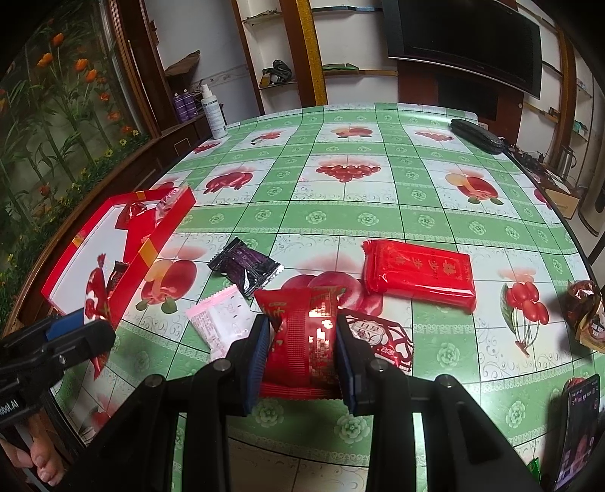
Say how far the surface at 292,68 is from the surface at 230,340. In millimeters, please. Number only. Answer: 1629
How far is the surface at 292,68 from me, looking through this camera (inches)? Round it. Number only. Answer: 44
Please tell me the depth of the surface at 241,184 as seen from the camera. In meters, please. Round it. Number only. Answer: 0.35
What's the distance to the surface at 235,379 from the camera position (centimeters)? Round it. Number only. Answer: 7
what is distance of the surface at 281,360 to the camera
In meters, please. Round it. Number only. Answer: 0.10
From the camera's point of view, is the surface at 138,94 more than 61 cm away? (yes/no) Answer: Yes
